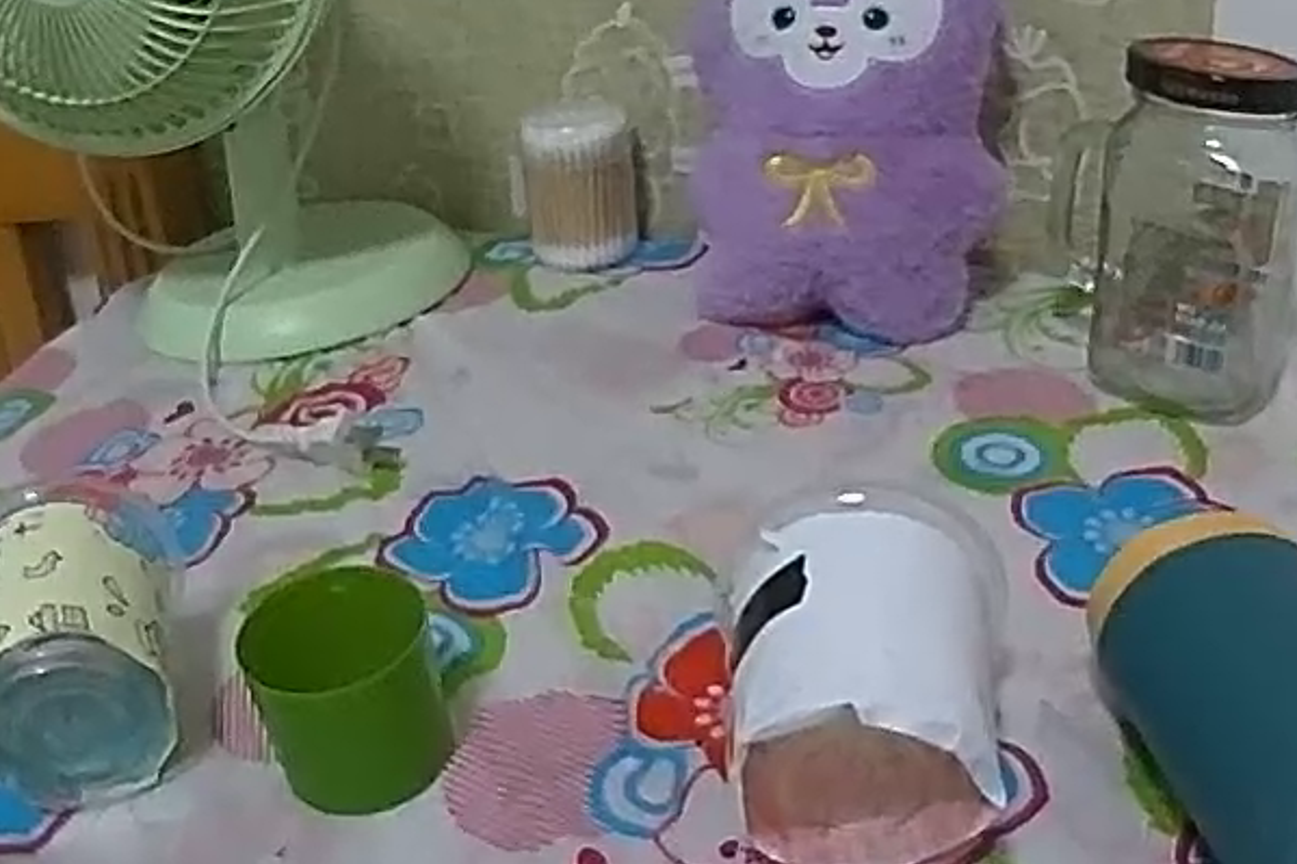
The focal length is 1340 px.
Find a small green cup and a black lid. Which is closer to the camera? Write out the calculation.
Small green cup: pixel (336, 624), depth ≈ 35.9 cm
Black lid: pixel (1213, 79), depth ≈ 43.4 cm
Depths: 35.9 < 43.4
Closer: small green cup
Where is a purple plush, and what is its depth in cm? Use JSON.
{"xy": [841, 29], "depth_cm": 52.4}
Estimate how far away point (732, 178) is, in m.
0.557
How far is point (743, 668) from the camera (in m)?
0.311
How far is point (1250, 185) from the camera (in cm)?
45.4
